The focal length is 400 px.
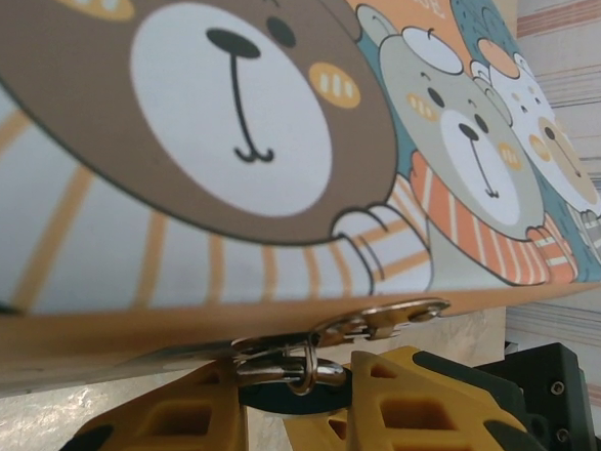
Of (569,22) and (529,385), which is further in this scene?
(569,22)

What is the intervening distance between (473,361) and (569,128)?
14.06 inches

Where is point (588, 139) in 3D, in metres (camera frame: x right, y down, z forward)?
(0.396, -0.117, 0.558)

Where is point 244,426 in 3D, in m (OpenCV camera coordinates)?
(-0.010, 0.036, 0.071)

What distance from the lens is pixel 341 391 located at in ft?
0.241

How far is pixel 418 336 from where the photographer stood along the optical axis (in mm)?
357

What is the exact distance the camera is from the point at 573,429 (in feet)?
0.423

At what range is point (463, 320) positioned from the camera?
0.439m

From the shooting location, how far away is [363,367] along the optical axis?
8.2cm

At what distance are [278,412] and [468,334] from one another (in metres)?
0.442

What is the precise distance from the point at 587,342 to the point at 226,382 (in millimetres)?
676

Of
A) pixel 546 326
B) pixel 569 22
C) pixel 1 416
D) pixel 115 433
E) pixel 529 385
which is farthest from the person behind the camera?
pixel 546 326

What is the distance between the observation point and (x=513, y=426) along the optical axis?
61 mm

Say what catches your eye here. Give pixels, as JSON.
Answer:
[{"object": "box", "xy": [222, 222]}]

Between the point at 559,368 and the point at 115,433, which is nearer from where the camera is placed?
the point at 115,433

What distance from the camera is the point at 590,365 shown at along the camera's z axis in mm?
581

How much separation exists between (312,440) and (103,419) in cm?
7.1

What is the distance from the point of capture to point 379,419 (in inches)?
2.53
